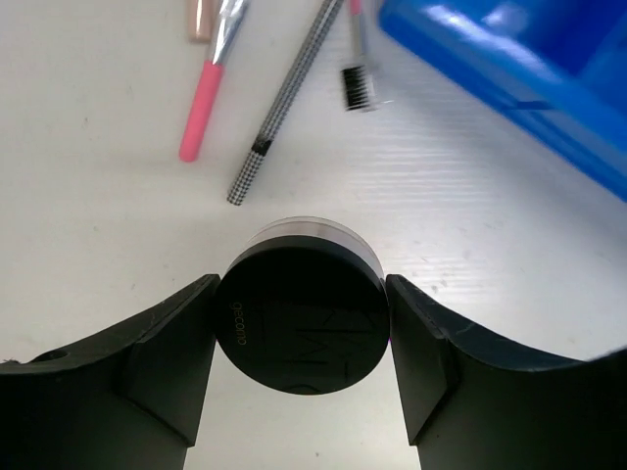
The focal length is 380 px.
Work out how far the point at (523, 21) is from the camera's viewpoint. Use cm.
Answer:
I'd say 19.8 cm.
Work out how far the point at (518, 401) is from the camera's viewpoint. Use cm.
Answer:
I'd say 5.1 cm.
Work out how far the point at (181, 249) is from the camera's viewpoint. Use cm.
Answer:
I'd say 25.3 cm.
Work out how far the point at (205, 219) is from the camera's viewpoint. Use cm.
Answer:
I'd say 24.5 cm.
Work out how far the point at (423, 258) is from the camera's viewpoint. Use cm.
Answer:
I'd say 24.6 cm.
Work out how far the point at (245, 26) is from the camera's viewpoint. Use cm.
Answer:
I'd say 20.9 cm.
